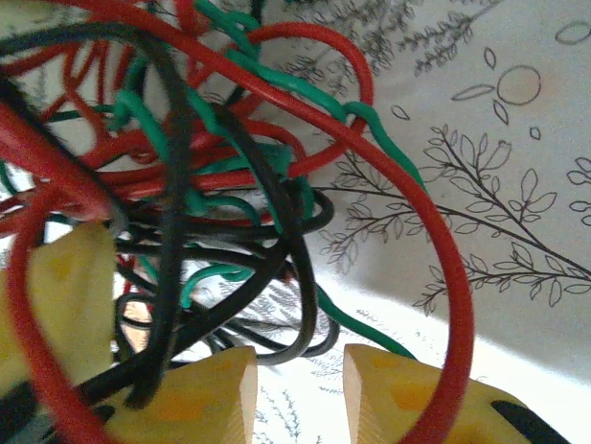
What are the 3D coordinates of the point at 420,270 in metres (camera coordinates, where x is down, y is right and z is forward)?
(0.014, 0.036, 0.107)

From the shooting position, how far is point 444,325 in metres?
0.107

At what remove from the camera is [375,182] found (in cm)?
10.7

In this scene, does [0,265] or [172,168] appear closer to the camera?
[172,168]

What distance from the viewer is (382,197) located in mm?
107

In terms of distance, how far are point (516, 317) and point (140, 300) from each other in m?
0.133

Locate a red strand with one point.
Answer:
(457, 278)

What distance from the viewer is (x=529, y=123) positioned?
8.8cm

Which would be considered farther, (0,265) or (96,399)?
(0,265)

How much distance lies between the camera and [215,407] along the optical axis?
0.210ft

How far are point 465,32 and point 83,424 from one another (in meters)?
0.109

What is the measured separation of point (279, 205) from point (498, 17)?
0.221 ft

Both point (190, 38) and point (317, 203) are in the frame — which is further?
point (317, 203)

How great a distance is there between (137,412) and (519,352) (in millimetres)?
95

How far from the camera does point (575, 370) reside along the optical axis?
0.095 m

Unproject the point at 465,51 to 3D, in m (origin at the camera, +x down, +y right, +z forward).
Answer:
(-0.042, 0.042, 0.090)

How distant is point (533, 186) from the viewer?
9.0cm

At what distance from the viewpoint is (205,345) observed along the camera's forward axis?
151 millimetres
